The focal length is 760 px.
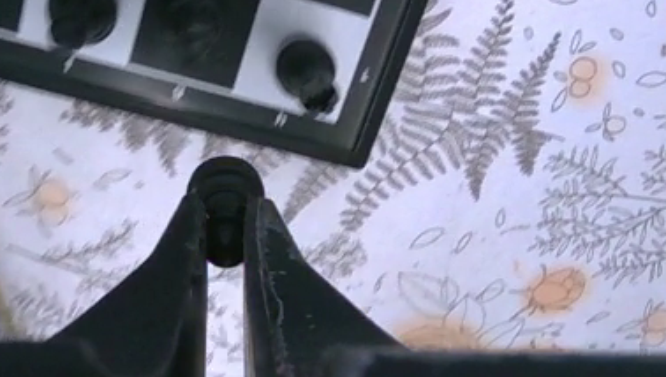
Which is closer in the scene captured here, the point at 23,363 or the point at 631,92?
the point at 23,363

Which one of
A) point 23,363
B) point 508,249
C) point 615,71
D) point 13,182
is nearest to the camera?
point 23,363

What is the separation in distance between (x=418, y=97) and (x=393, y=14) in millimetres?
38

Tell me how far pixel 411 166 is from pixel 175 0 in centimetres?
10.0

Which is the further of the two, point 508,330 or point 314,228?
point 508,330

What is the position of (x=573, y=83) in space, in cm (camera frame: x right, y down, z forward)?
(7.7, -3.5, 25.9)

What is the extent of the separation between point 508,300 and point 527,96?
79mm

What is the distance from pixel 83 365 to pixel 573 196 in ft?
0.856

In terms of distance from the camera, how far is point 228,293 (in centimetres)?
10.4

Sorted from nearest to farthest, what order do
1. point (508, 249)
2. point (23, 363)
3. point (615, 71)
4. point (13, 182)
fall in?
point (23, 363) < point (13, 182) < point (615, 71) < point (508, 249)

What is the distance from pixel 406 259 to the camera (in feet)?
0.911

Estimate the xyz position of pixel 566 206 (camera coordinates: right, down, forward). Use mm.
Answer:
(80, 6, 279)

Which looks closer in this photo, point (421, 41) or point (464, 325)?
point (421, 41)

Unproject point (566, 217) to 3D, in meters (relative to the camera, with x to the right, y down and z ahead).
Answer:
(0.080, 0.009, 0.281)

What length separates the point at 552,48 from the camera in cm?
25.2

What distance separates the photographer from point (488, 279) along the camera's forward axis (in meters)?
0.287

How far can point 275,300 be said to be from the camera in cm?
9.2

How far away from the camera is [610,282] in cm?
29.7

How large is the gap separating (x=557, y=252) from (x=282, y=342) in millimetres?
225

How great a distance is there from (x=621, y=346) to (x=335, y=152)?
14.8 centimetres

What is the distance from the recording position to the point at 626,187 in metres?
0.280

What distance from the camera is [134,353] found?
74mm

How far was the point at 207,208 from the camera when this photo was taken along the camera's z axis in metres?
0.130
